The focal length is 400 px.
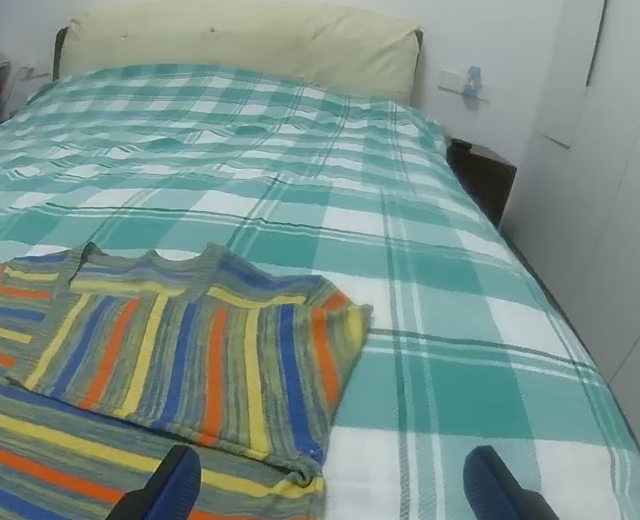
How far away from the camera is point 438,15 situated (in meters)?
1.480

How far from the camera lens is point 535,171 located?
5.322 feet

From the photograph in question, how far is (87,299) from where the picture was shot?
11.94 inches

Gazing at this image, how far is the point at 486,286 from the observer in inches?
15.55

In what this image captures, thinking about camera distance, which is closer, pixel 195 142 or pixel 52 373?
pixel 52 373

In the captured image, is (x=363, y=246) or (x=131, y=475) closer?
(x=131, y=475)

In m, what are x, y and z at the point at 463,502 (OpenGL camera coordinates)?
(0.084, -0.137, -0.187)

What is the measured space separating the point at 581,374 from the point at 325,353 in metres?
0.235

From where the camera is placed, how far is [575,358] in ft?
1.023

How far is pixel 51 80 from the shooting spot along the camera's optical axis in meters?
1.606

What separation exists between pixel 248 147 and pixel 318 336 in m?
0.693

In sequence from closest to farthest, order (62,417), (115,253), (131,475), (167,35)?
1. (131,475)
2. (62,417)
3. (115,253)
4. (167,35)

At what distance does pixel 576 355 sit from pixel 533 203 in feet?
5.017

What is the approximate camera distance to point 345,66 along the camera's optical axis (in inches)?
57.49

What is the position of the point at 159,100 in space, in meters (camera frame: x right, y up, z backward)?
(-0.567, 0.601, -1.277)

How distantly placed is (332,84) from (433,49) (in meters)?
0.517

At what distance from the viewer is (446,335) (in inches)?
12.55

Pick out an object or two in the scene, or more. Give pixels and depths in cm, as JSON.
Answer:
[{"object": "striped knit sweater", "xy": [67, 450], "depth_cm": 18.0}, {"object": "teal checked bedspread", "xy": [454, 289], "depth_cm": 38.1}, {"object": "cream headboard cushion", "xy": [241, 35], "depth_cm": 140.7}, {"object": "dark nightstand", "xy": [483, 173], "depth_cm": 144.0}]
